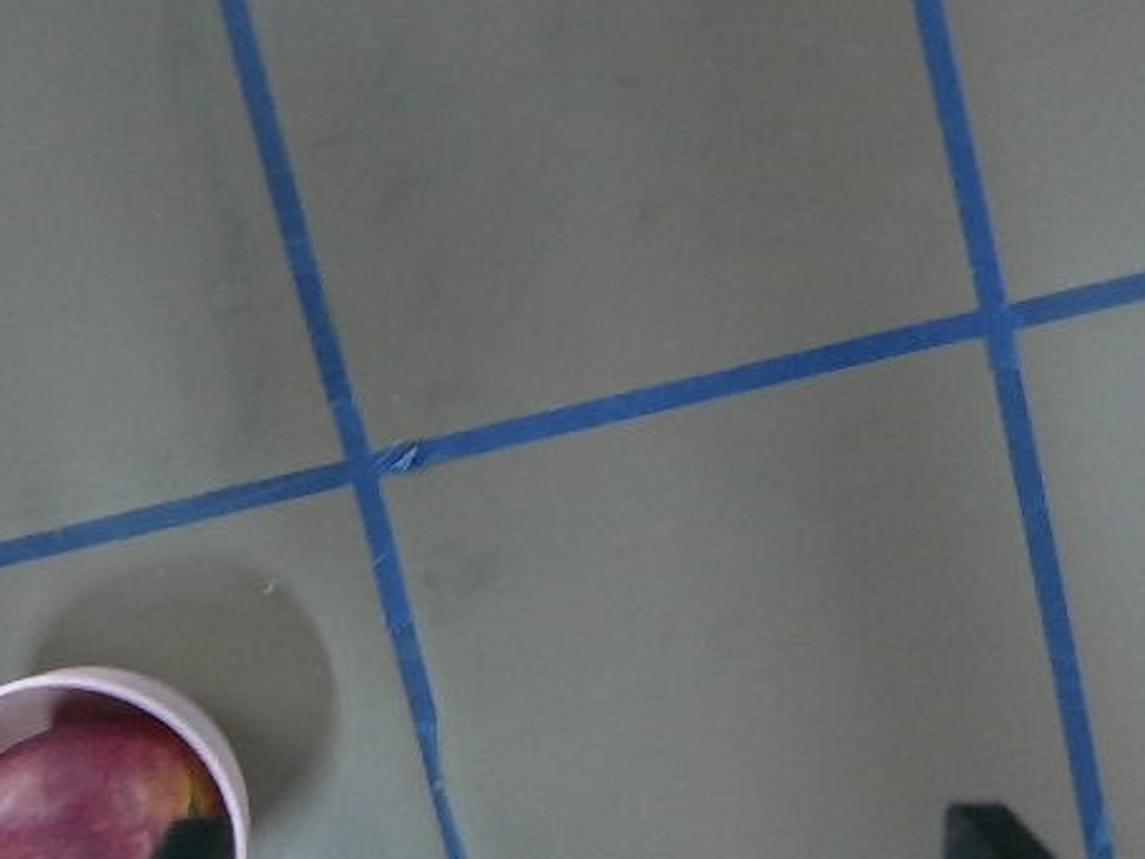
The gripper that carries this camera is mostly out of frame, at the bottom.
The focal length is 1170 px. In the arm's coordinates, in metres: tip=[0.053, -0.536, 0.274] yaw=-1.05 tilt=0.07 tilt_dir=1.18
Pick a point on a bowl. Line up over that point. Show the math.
Bowl: pixel (18, 709)
Where the gripper would land: (564, 536)
Offset right in the picture ≈ -0.199 m
Offset up in the picture ≈ -0.057 m
Picture right, in the arm's axes = (cos(yaw), sin(yaw)) = (cos(-1.05), sin(-1.05)) = (0.498, -0.867)
Picture up, in the arm's axes = (-sin(yaw), cos(yaw)) = (0.867, 0.498)
Move = offset right × picture right + offset up × picture up = -0.199 × (0.498, -0.867) + (-0.057) × (0.867, 0.498) = (-0.149, 0.144) m
New position = tip + move = (0.053, -0.536) + (-0.149, 0.144) = (-0.096, -0.392) m
Length of the move = √((-0.149)² + 0.144²) = 0.207 m
Already lined up (within 0.02 m)? 0.207 ≥ 0.02, so no
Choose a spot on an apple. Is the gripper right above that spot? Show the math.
Apple: pixel (79, 802)
Where the gripper would land: (564, 536)
Offset right in the picture ≈ -0.162 m
Offset up in the picture ≈ -0.077 m
Picture right, in the arm's axes = (cos(yaw), sin(yaw)) = (cos(-1.05), sin(-1.05)) = (0.498, -0.867)
Picture up, in the arm's axes = (-sin(yaw), cos(yaw)) = (0.867, 0.498)
Move = offset right × picture right + offset up × picture up = -0.162 × (0.498, -0.867) + (-0.077) × (0.867, 0.498) = (-0.147, 0.102) m
New position = tip + move = (0.053, -0.536) + (-0.147, 0.102) = (-0.094, -0.434) m
Length of the move = √((-0.147)² + 0.102²) = 0.179 m
Lined up (within 0.02 m)? 0.179 ≥ 0.02, so no
